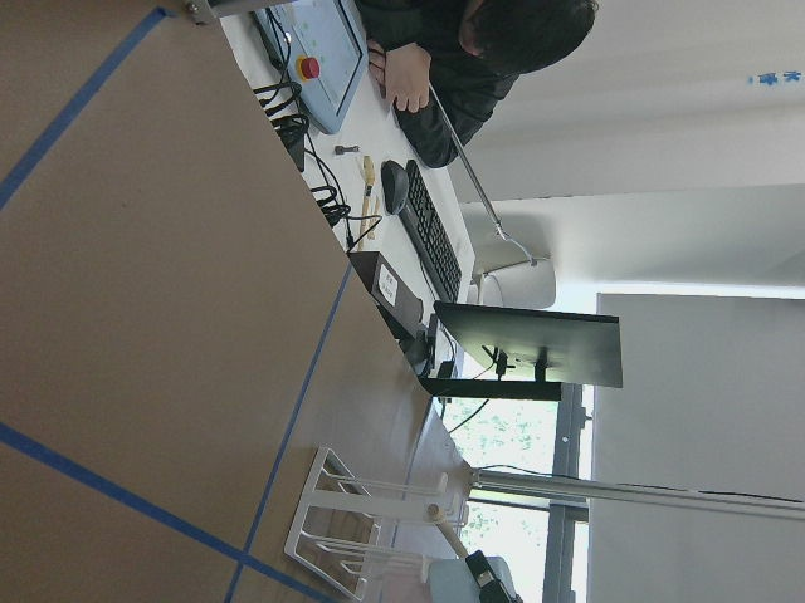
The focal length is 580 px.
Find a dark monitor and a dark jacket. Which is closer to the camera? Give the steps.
Dark monitor: pixel (549, 346), depth: about 110.3 cm
Dark jacket: pixel (468, 87), depth: about 132.4 cm
Depths: 110.3 < 132.4
Answer: dark monitor
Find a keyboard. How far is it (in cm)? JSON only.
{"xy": [420, 219], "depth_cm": 132.8}
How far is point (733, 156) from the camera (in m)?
2.128
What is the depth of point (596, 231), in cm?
243.2
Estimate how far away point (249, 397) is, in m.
0.611
